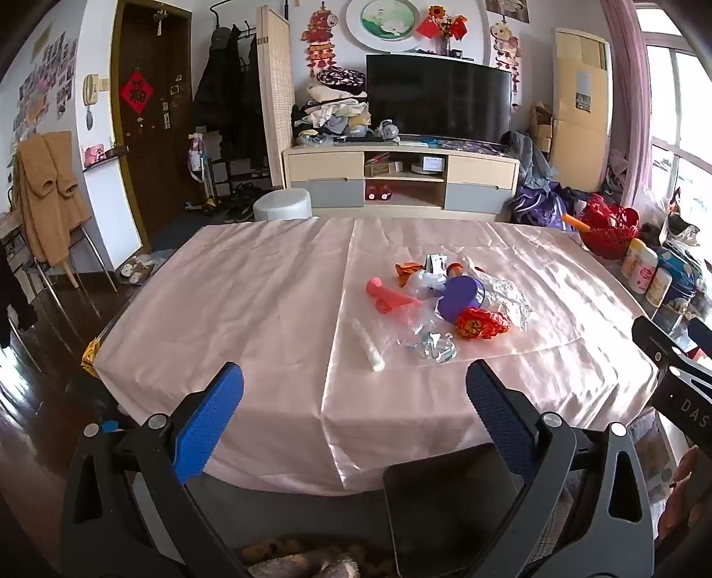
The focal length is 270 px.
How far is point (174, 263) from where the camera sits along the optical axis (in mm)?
521

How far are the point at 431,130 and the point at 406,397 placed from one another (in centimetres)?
192.2

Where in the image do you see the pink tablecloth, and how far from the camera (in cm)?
[249,285], 44.9 cm

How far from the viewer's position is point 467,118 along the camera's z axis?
63.27 inches

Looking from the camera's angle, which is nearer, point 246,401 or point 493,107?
point 246,401

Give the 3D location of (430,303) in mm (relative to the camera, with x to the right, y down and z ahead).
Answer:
(109, 25, 395)

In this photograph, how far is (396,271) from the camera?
1.495 ft

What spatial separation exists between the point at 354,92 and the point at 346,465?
6.474ft

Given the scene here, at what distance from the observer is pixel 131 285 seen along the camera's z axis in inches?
46.01

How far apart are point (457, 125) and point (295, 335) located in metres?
1.950

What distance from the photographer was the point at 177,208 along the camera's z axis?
1994mm

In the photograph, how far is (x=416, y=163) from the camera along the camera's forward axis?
160.1 centimetres

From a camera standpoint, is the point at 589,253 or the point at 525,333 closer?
the point at 525,333

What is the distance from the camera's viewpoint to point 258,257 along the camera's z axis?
52.5cm

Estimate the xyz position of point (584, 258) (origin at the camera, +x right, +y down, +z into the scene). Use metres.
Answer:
(0.554, -0.069, 0.494)

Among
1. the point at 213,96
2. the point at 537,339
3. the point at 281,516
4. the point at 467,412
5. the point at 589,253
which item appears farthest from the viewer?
the point at 213,96

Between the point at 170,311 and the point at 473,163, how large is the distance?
5.453 feet

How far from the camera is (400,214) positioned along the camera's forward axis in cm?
169.4
